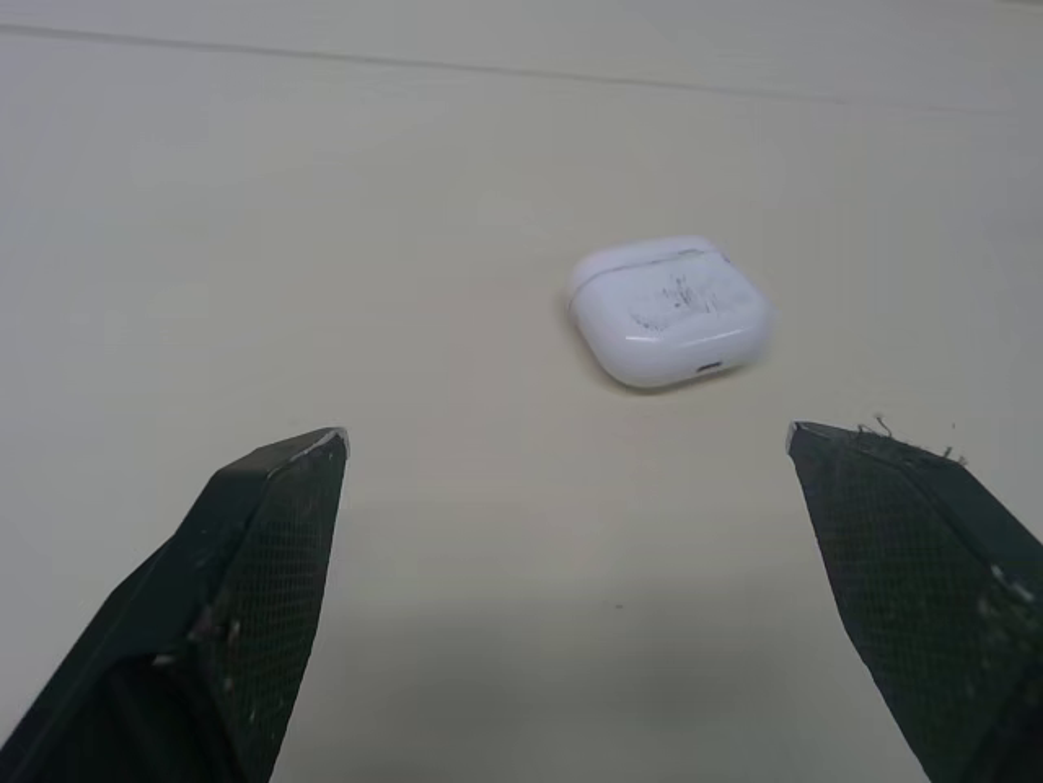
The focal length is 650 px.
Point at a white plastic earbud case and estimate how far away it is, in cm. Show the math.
Location: (664, 310)
Opposite edges: (581, 332), (753, 286)
Span in the image = sqrt((753 - 581)^2 + (332 - 286)^2) = 178 px
Actual span: about 4.7 cm
Depth = focal length * actual span / span in the image = 650 * 4.7 / 178 = 17.2 cm
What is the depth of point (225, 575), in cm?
6.1
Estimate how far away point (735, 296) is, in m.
0.168
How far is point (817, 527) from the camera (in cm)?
9.4
